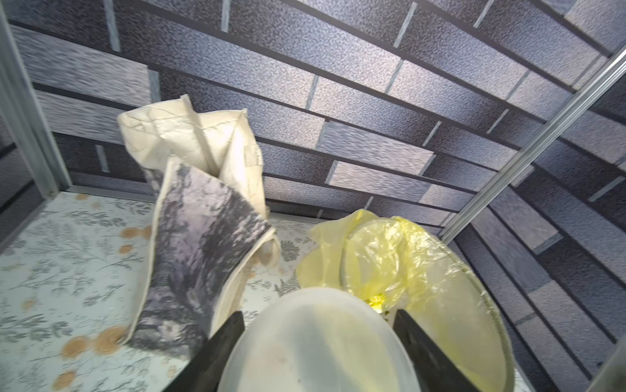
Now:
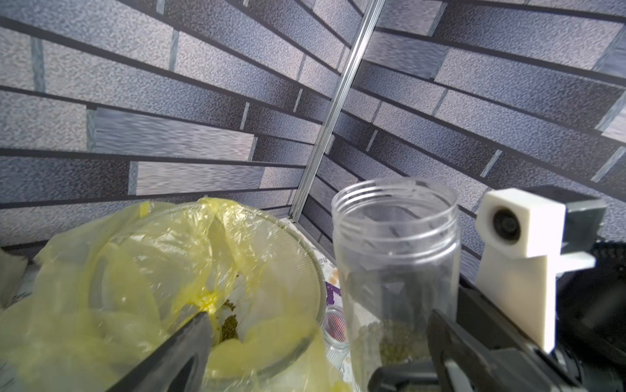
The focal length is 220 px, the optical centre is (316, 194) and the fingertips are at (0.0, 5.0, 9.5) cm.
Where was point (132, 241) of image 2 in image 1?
[355, 241]
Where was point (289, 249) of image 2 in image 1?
[463, 293]
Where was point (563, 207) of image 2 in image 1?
out of view
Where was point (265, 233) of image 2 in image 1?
[444, 268]
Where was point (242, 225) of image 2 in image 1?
[424, 251]
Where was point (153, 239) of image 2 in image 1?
[365, 243]
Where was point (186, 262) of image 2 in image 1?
[381, 268]
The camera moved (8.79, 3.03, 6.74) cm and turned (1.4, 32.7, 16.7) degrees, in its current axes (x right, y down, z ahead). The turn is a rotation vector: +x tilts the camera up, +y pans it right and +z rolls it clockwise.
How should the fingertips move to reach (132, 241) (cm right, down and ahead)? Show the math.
Same point in image 1: (355, 241)
Lens distortion: small
With the camera's turn undone = (355, 241) rotated by (-1.4, -32.7, -16.7) degrees = (240, 254)
Shift in x = 240 - 132 = 108 px
Pixels from centre = 240 - 316 = -76 px
Depth = (focal length * move right - pixels from centre * move ahead) / shift = (220 * 8.79 - (-76) * 6.74) / 108 = (1933.8 - (-512.24)) / 108 = 2446.04 / 108 = 22.6 cm
Right of the camera ~ -19.0 cm
Down from the camera ~ 4.5 cm
Offset = (right, down, depth) - fingertips = (-19.0, 4.5, 22.6) - (0.0, 5.0, 9.5) = (-19.0, -0.5, 13.1) cm
Is that point where the fingertips would close? no
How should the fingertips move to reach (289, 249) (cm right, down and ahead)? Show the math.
Same point in image 1: (463, 293)
Lens distortion: small
With the camera's turn undone = (463, 293) rotated by (-1.4, -32.7, -16.7) degrees = (340, 258)
Shift in x = 340 - 289 = 51 px
Pixels from centre = 340 - 316 = 24 px
Depth = (focal length * move right - pixels from centre * move ahead) / shift = (220 * 8.79 - 24 * 6.74) / 51 = (1933.8 - 161.76) / 51 = 1772.04 / 51 = 34.7 cm
Right of the camera ~ -4.3 cm
Down from the camera ~ 8.0 cm
Offset = (right, down, depth) - fingertips = (-4.3, 8.0, 34.7) - (0.0, 5.0, 9.5) = (-4.3, 3.0, 25.2) cm
Is that point where the fingertips would close? no
